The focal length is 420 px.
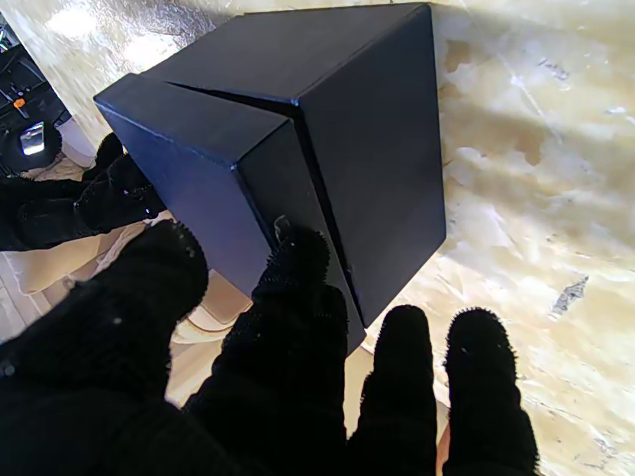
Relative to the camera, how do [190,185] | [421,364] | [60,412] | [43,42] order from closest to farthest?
1. [60,412]
2. [421,364]
3. [190,185]
4. [43,42]

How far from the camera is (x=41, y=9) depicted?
0.509 metres

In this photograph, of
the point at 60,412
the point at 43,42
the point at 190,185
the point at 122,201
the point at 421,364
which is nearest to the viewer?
the point at 60,412

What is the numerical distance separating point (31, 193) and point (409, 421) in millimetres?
239

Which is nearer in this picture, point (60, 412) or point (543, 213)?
point (60, 412)

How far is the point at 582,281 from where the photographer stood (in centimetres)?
20.5

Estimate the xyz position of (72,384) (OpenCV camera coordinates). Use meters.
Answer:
(-0.036, 0.021, 0.057)

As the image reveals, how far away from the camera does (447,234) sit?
0.814 ft

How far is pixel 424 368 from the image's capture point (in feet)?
0.439

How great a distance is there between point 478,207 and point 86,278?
590 millimetres

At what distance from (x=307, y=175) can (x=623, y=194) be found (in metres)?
0.119

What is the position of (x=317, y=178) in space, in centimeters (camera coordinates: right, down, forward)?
(-0.1, -2.1, 14.8)

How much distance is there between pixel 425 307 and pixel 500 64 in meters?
0.190

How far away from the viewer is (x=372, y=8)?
0.179 meters

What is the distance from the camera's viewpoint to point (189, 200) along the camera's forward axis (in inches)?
6.97

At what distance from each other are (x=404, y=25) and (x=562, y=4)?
48mm

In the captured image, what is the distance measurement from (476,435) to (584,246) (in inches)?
4.49

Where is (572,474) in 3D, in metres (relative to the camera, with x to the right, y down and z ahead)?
(0.192, 0.180, 0.326)

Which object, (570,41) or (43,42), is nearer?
(570,41)

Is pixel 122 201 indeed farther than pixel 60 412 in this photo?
Yes

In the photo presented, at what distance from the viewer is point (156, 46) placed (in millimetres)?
353

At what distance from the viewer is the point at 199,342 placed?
0.530 m

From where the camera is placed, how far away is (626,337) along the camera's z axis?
20.7 centimetres
